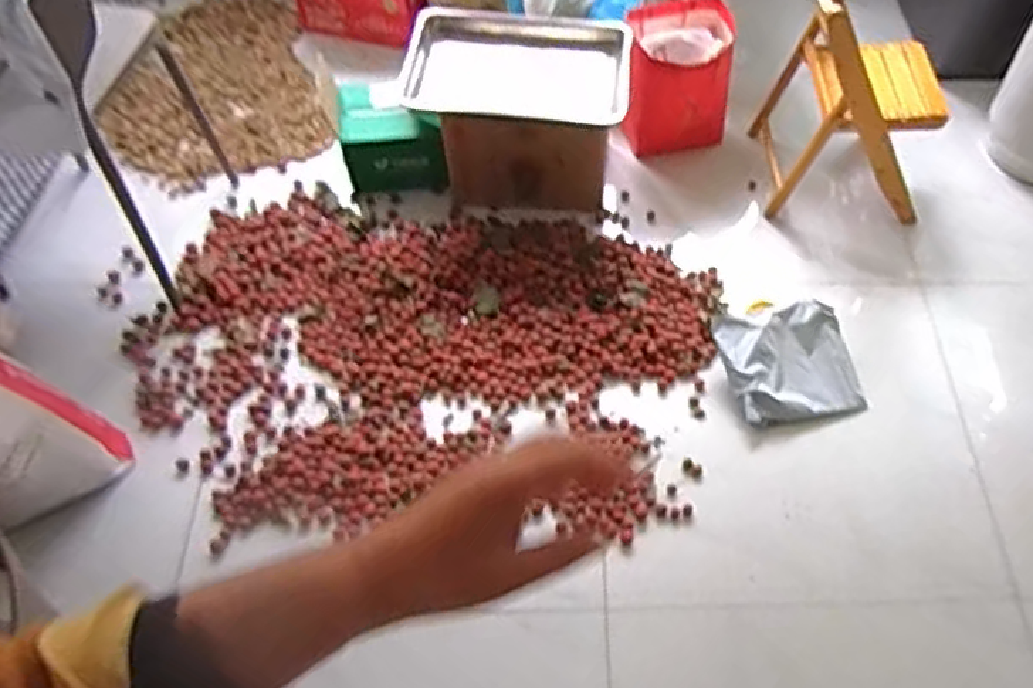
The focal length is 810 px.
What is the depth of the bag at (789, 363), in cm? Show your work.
Endpoints: (724, 371), (850, 354)
True size ≈ 27.1 cm
Apparent size = √((850 - 724)² + (371 - 354)²) = 127 px
Distance from the camera = focal length × true size / apparent size = 810 × 27.1 / 127 = 172.8 cm
